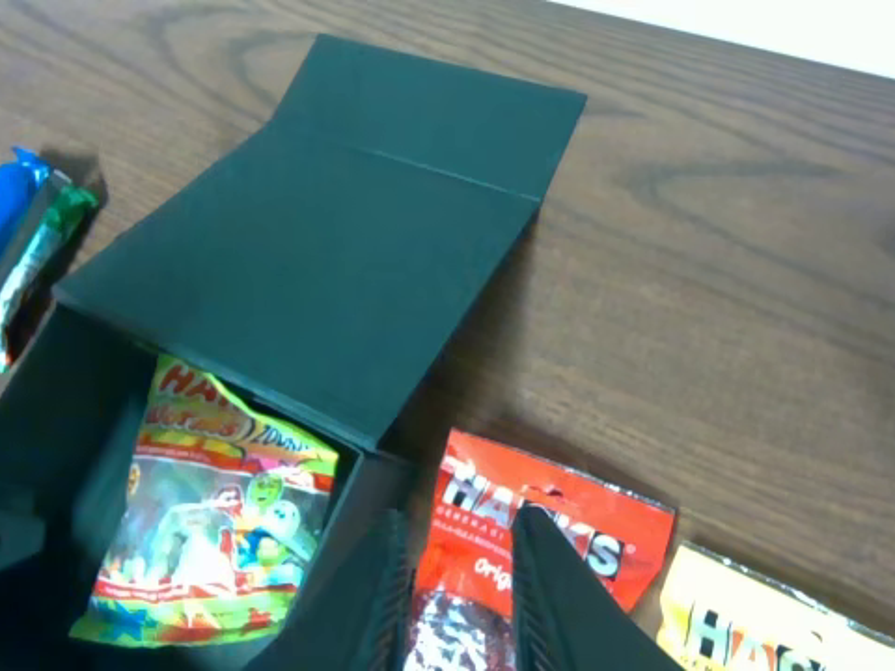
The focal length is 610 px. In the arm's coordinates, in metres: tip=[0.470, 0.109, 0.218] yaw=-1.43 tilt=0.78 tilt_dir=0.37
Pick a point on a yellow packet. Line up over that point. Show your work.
Yellow packet: at (744, 623)
Where the gripper would land: (549, 542)
Error right in the picture ≈ 0.084 m
Error up in the picture ≈ -0.033 m
Picture right, in the arm's axes = (cos(yaw), sin(yaw)) = (cos(-1.43), sin(-1.43)) = (0.140, -0.990)
Picture up, in the arm's axes = (-sin(yaw), cos(yaw)) = (0.990, 0.140)
Move = error right × picture right + error up × picture up = 0.084 × (0.140, -0.990) + (-0.033) × (0.990, 0.140) = (-0.021, -0.088) m
Target = tip + move = (0.470, 0.109) + (-0.021, -0.088) = (0.449, 0.021) m
Length of the move = √((-0.021)² + (-0.088)²) = 0.090 m
Lined up before the move (within 0.02 m)? 0.090 ≥ 0.02, so no
